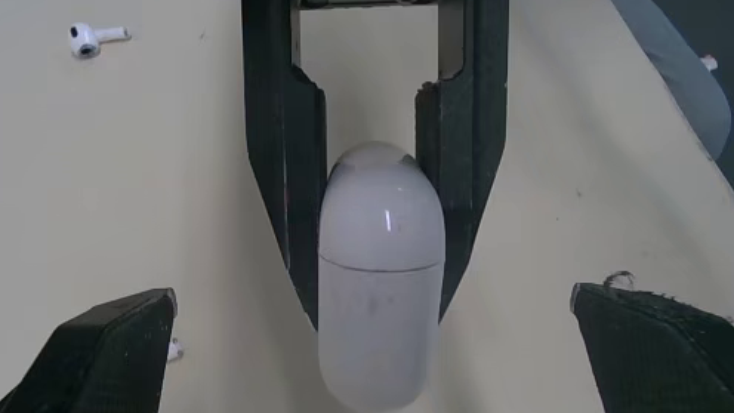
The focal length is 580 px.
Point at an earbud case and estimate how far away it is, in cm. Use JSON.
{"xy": [373, 276], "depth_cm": 9.2}
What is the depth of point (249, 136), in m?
0.116
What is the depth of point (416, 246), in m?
0.092
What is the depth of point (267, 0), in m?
0.115
